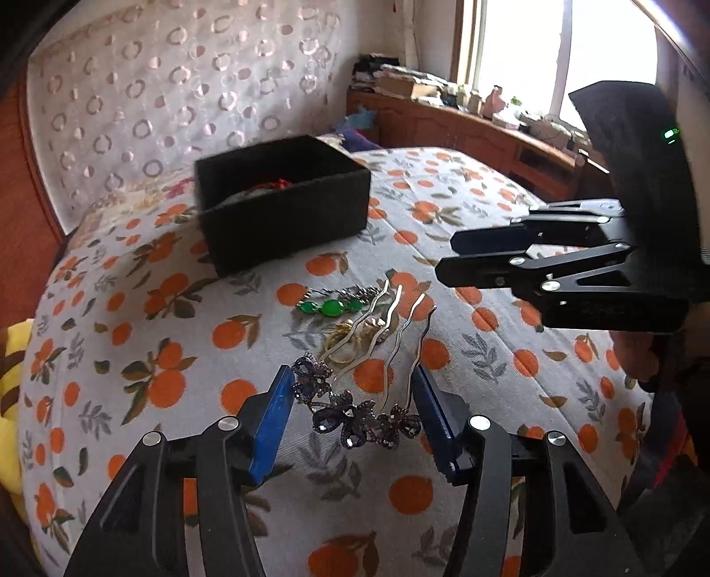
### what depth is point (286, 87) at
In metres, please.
1.502 metres

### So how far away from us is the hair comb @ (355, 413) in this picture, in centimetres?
10.9 centimetres

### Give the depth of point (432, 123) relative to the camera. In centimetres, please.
131.9 centimetres

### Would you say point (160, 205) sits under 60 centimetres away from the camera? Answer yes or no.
Yes

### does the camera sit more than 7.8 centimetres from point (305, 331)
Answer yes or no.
Yes

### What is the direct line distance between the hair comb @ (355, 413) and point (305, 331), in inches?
2.6 inches

